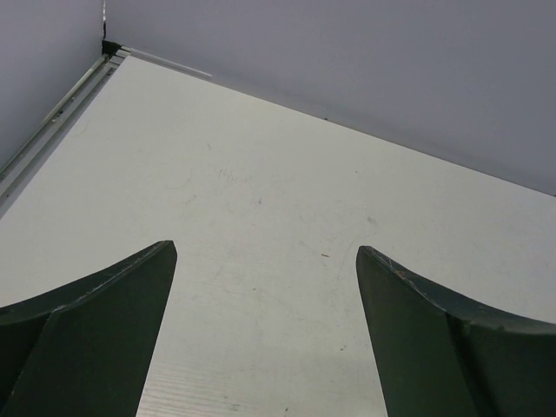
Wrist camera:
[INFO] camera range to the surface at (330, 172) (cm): 60
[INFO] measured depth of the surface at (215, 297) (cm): 39
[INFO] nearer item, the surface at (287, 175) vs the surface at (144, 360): surface at (144, 360)
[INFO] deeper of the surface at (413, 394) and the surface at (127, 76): surface at (127, 76)
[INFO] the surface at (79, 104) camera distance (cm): 52
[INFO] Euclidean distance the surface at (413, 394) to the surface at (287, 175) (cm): 49
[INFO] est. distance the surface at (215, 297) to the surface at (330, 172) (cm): 32
